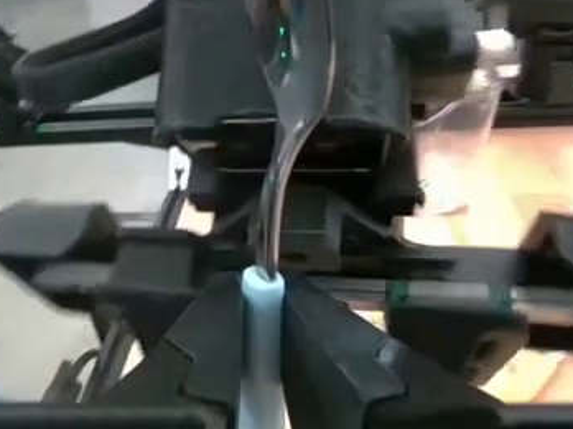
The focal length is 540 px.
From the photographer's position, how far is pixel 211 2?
118mm

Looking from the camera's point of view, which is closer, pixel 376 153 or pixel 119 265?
pixel 376 153

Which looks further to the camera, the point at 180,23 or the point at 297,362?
the point at 180,23

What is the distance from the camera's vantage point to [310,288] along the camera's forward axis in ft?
0.322

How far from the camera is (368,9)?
0.113m

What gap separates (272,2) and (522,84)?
1.816 feet

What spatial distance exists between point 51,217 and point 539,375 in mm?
279

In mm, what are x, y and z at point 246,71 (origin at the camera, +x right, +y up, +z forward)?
(-9, 30, 110)

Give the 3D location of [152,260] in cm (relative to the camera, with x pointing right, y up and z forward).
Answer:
(-3.8, -1.3, 14.6)

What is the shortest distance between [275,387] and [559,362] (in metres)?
0.277

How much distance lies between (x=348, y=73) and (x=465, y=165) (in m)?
0.374

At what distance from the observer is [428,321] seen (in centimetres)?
14.0

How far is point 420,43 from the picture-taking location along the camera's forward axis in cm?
11.5

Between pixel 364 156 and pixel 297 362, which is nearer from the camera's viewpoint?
pixel 297 362

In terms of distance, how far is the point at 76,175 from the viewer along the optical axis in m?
2.342

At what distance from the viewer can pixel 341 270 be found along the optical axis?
145 millimetres

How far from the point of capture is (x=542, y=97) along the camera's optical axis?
57.4cm

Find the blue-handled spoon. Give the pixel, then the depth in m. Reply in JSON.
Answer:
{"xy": [293, 97], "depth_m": 0.093}
